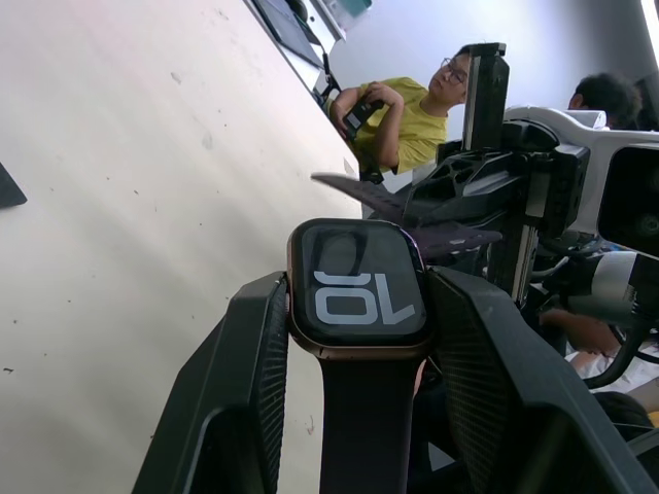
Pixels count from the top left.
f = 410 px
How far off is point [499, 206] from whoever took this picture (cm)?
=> 15.3
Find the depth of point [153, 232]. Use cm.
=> 18.2
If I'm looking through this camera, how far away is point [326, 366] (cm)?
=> 9.1
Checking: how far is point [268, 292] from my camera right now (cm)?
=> 8.6
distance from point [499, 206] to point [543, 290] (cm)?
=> 23.3
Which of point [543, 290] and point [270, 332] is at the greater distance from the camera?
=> point [543, 290]
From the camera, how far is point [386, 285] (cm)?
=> 9.8
